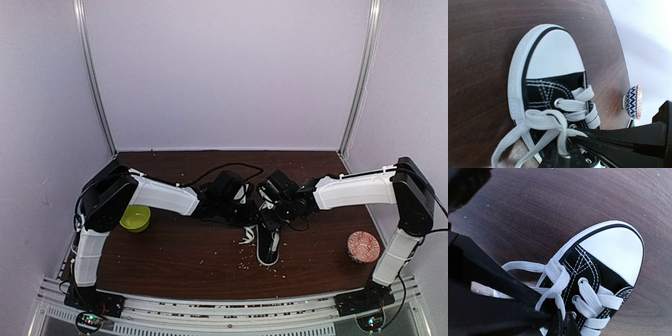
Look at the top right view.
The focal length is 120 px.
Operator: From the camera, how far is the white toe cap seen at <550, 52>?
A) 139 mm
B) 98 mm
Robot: B
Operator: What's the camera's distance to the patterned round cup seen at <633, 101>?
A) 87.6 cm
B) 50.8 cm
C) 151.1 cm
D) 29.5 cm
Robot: D
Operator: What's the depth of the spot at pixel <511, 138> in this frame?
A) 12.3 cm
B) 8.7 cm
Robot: B
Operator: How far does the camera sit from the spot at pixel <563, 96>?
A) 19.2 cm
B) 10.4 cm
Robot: B
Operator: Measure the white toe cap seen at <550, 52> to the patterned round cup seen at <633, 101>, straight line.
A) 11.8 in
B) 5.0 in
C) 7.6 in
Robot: A
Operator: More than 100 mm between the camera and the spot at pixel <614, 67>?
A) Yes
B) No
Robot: A
